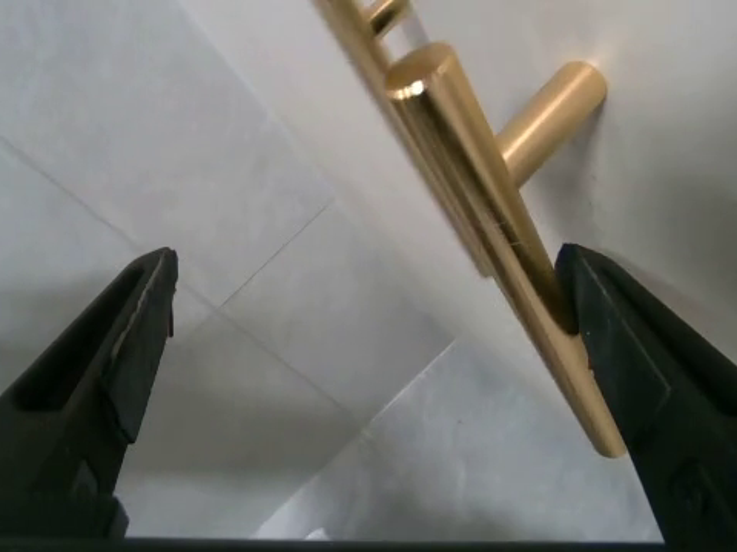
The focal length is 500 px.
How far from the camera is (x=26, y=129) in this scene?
0.428 meters

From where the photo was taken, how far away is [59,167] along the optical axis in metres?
0.457

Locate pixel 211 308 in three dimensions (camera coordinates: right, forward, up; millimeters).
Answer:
(-204, 638, -43)

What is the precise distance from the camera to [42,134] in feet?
1.430

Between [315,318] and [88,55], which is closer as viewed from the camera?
[88,55]

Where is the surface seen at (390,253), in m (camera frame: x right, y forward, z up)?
(0.030, 0.725, 0.032)

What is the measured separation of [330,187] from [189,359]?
29.5 centimetres

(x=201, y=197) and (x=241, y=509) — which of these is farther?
(x=241, y=509)

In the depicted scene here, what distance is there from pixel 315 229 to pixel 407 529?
0.476m

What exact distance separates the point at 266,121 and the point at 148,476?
1.748 ft

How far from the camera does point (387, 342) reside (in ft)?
2.719

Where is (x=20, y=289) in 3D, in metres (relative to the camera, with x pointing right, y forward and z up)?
(-0.370, 0.506, -0.014)

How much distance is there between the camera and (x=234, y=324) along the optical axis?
2.191 feet

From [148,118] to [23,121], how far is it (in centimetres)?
10.7

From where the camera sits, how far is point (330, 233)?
676mm

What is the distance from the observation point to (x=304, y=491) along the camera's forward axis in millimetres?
889

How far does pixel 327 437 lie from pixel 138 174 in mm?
559

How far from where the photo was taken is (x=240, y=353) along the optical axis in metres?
0.695

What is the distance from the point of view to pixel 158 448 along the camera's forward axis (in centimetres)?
69.8

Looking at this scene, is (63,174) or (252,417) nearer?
(63,174)

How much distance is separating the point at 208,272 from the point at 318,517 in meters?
0.499
